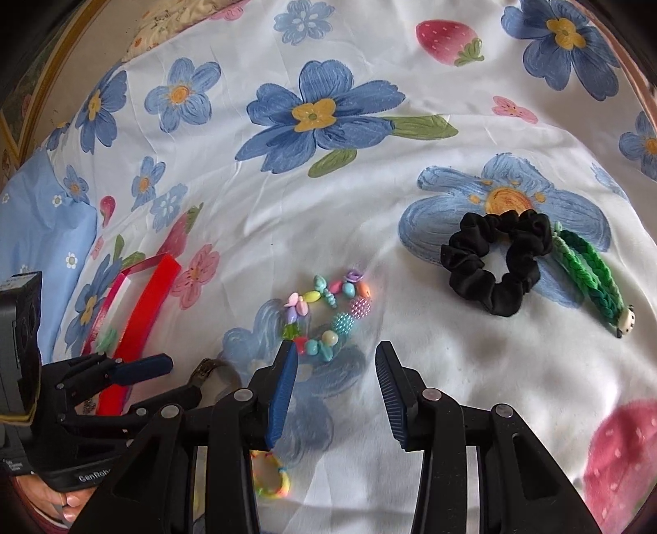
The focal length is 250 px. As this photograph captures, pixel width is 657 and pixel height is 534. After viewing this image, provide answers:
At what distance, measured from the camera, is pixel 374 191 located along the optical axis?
0.211m

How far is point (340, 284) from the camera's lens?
16.5 centimetres

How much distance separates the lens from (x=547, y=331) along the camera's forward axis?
0.324ft

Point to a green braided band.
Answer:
(587, 272)

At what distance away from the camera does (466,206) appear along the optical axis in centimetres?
16.4

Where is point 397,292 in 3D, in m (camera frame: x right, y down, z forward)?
(0.038, 0.007, 0.148)

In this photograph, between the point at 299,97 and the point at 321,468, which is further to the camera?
the point at 299,97

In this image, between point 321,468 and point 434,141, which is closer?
point 321,468

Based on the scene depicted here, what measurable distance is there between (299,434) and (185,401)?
0.083m

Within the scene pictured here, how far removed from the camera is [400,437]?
0.070 meters

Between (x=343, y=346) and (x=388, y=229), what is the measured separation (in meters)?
0.085

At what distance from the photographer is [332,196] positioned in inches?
8.78

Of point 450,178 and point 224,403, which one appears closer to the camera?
point 224,403

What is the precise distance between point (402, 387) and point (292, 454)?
0.081 meters

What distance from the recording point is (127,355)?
7.48 inches

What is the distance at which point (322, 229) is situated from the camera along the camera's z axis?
196 mm

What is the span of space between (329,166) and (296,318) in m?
0.179

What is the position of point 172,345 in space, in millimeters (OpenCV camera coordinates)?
(-151, 60, 197)

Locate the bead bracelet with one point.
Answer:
(326,314)
